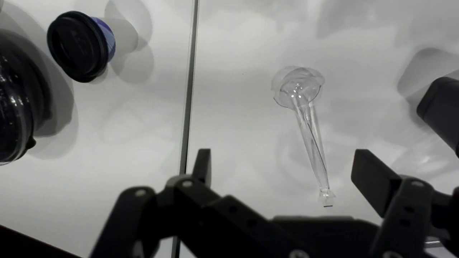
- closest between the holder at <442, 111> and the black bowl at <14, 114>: holder
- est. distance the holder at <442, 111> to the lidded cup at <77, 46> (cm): 43
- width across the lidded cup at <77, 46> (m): 0.08
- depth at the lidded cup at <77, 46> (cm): 32
